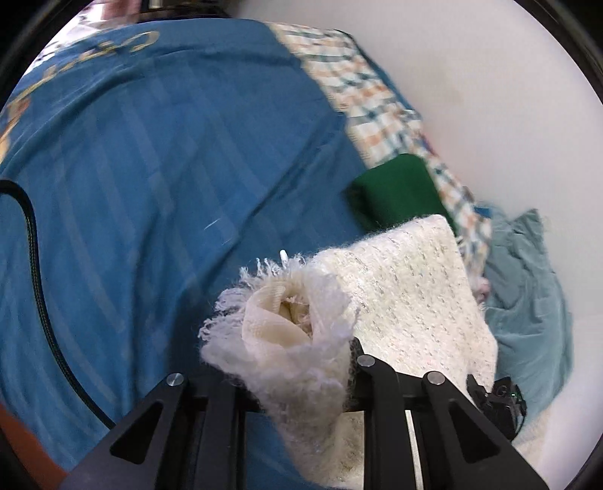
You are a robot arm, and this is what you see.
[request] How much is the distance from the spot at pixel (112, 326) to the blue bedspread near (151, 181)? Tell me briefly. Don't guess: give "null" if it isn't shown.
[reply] 180 millimeters
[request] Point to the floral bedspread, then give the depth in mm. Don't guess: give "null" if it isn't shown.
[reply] null
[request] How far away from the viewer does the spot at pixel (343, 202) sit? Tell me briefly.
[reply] That's 439 millimeters.
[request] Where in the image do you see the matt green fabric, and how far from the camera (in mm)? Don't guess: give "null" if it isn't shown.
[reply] (396, 189), 439 millimeters
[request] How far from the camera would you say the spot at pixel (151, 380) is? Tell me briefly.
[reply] I'd say 184 millimeters.
